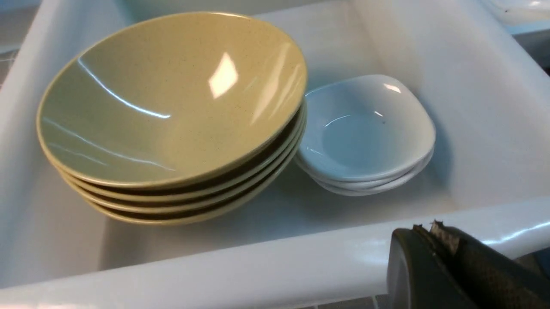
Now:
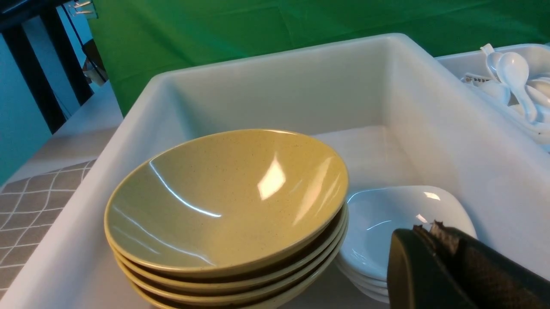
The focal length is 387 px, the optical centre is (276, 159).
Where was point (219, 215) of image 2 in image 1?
[168, 115]
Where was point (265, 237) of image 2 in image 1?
[221, 136]
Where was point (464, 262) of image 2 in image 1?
on the gripper
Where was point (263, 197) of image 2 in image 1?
[215, 95]
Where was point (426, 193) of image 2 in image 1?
[386, 84]
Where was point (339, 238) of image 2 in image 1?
[298, 136]
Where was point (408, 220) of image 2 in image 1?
[367, 115]
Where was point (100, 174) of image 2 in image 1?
[21, 76]
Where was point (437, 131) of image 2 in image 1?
[401, 11]
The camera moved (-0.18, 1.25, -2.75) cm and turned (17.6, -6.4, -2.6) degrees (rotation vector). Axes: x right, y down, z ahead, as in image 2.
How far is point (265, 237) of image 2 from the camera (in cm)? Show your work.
In image 1: (221, 136)
Lens distortion: small
With the camera's turn undone = (221, 136) rotated by (-17.6, 6.4, 2.6) degrees = (262, 255)
Disparity in y = 255 - 237 = 18 px
Pixels from centre = 255 - 159 = 96 px
Depth = (focal length * move down - pixels from centre * move ahead) / disparity = (387 * 1.25 - 96 * (-2.75)) / 18 = (483.75 - (-264)) / 18 = 747.75 / 18 = 41.5 cm
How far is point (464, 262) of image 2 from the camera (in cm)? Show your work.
In image 1: it moves with the camera, so can't triangulate
Estimated depth: about 9.7 cm
